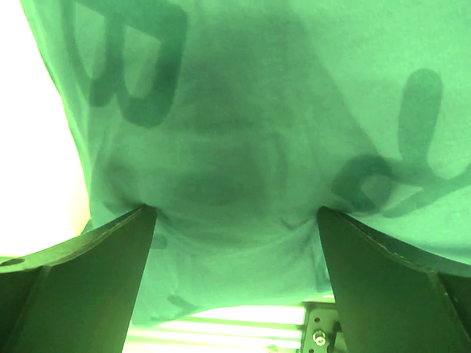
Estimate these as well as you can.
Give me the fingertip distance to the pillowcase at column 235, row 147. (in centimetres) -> Approximately 3.8 centimeters.
